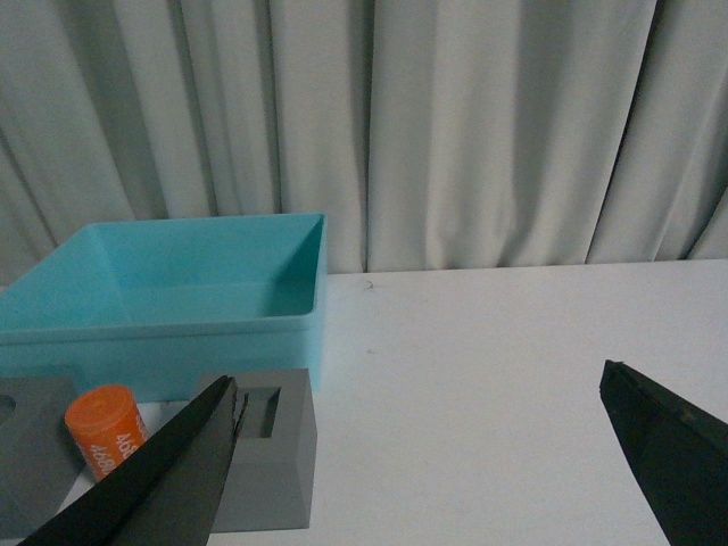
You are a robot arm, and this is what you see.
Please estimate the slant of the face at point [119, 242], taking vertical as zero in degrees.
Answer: Approx. 1°.
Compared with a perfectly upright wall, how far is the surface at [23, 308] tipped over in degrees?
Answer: Approx. 10°.
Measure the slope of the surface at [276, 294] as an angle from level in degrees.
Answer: Approx. 0°.
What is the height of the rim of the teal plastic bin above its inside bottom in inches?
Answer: Approx. 3.8 inches.
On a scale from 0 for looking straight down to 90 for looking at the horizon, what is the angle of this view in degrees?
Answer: Approx. 59°.
